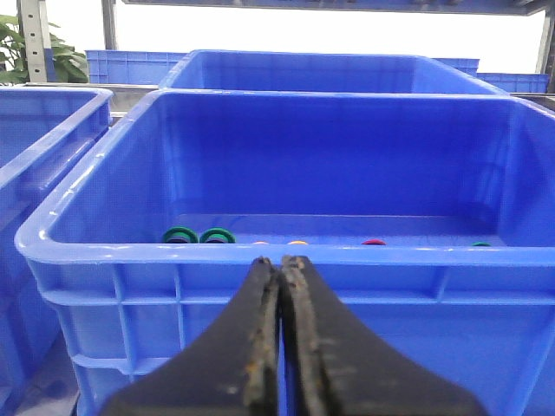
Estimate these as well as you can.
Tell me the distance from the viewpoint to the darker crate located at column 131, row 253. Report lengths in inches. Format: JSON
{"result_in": 8}
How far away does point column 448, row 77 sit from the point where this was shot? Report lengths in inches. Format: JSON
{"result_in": 26}
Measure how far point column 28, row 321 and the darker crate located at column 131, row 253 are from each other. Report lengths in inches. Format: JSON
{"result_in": 6}
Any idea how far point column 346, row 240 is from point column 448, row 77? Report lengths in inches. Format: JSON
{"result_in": 13}
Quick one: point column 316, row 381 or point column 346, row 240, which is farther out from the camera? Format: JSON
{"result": "point column 346, row 240"}
